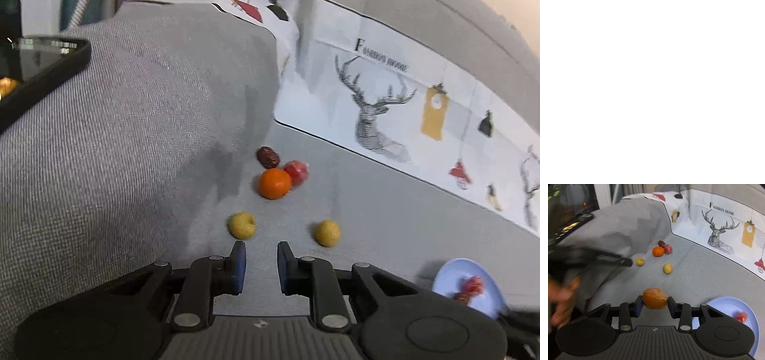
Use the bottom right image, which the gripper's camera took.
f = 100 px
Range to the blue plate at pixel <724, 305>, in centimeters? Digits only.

19.0

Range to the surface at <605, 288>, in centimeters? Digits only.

25.0

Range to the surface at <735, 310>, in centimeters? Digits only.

17.9

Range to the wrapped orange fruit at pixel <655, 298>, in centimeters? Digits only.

12.7

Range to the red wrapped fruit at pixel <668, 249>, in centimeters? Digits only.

31.8

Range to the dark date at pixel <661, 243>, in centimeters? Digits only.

34.8

